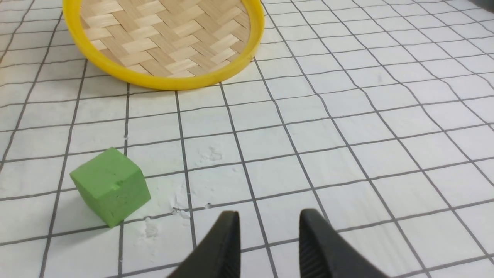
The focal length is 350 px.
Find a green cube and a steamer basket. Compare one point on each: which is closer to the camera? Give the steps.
Green cube: pixel (109, 180), depth ~ 23.2 cm
Steamer basket: pixel (170, 44), depth ~ 40.6 cm
Compare the depths: 23.2 < 40.6
Closer to the camera: green cube
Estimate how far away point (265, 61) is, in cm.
41.4
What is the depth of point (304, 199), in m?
0.267
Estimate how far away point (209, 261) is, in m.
0.083
